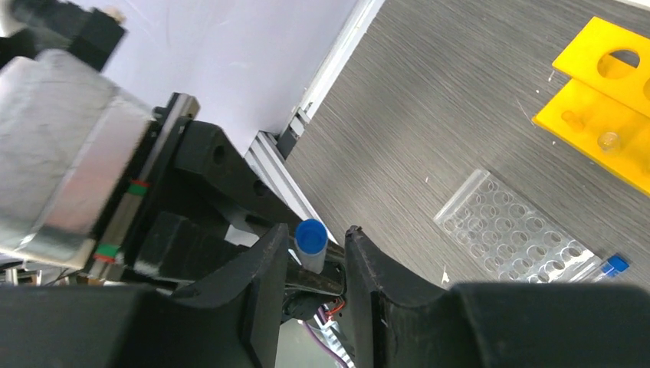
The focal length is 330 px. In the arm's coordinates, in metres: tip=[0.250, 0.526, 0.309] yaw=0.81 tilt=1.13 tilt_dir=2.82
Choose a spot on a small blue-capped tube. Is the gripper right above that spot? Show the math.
Small blue-capped tube: pixel (310, 230)
Going straight down, the gripper lands at: (493, 219)
Gap right in the picture ≈ 0.011 m, ignoring height (the point only appears left of the landing spot because of the viewpoint)
Gap up in the picture ≈ 0.000 m
Picture right, in the arm's axes = (cos(yaw), sin(yaw)) = (cos(0.81), sin(0.81)) = (0.689, 0.724)
Picture up, in the arm's axes = (-sin(yaw), cos(yaw)) = (-0.724, 0.689)
Move = gap right × picture right + gap up × picture up = 0.011 × (0.689, 0.724) + 0.000 × (-0.724, 0.689) = (0.008, 0.008) m
Target = tip + move = (0.250, 0.526) + (0.008, 0.008) = (0.258, 0.534) m
Distance to move = √(0.008² + 0.008²) = 0.011 m
Lined up (within 0.02 m)? 0.011 < 0.02, so yes
